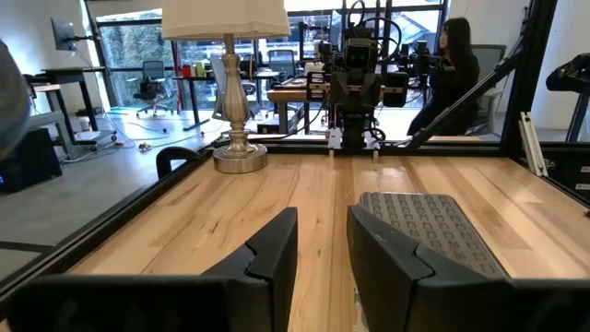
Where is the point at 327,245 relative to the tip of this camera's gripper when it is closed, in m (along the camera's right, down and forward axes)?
(0.031, 0.084, 0.292)

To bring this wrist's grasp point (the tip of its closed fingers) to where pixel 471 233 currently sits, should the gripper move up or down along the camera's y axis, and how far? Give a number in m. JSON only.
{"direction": "down", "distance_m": 0.049}

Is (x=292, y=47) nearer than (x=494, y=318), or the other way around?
(x=494, y=318)

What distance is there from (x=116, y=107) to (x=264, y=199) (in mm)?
5217

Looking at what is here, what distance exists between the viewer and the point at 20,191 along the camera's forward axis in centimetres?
250.0

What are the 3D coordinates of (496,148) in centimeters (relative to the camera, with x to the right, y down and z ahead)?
(47.7, -5.0, 70.9)

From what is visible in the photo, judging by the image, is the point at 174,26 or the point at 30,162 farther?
the point at 30,162

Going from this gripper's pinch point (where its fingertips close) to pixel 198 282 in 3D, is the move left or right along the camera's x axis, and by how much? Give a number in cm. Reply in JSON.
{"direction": "left", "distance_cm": 2.2}

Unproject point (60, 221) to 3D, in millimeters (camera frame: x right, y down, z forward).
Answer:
(-1624, 363, 2024)

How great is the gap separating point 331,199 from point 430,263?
18.21 inches

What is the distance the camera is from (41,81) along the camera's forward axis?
115.95 inches

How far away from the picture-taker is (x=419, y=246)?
72 mm

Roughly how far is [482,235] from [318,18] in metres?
3.754

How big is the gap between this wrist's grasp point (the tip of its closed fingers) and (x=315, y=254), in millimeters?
290

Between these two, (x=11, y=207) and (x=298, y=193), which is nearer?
(x=298, y=193)

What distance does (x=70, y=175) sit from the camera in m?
2.800

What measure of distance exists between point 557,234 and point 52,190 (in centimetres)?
321.3

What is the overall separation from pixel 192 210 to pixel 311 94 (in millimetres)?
313

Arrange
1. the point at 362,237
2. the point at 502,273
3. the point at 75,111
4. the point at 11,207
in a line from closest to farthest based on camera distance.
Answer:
the point at 362,237
the point at 502,273
the point at 11,207
the point at 75,111

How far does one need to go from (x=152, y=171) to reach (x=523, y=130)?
2.887m

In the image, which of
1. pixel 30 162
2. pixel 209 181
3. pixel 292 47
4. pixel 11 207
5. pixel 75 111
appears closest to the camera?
pixel 209 181

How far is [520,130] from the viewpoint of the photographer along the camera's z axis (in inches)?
25.81

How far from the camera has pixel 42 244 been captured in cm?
177.7

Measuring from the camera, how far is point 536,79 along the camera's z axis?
24.84 inches

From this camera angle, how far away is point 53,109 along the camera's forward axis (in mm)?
3065

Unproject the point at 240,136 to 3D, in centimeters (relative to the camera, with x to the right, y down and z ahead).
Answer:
(-13.1, -7.3, 68.5)

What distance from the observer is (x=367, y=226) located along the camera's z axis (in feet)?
0.283
